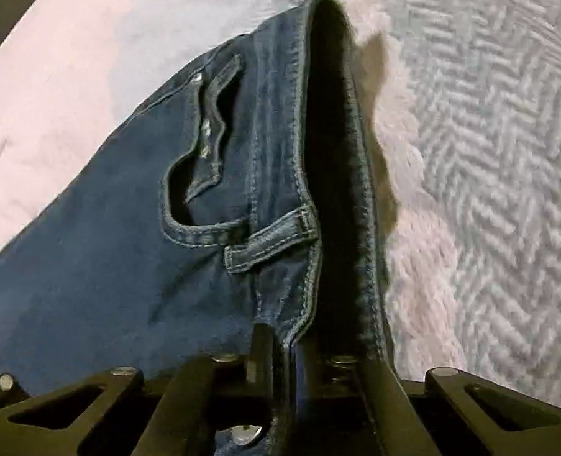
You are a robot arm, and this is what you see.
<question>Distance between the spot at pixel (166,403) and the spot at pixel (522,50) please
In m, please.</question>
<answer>~0.177 m.</answer>
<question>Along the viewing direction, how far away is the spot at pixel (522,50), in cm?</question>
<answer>~15.8 cm.</answer>
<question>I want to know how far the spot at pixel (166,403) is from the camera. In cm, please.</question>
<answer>~7.6 cm.</answer>
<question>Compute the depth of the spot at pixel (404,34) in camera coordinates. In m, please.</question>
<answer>~0.202 m.</answer>
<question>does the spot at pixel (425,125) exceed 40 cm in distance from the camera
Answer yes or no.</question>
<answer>No.</answer>
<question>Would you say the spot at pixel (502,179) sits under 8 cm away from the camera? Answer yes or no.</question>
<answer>No.</answer>
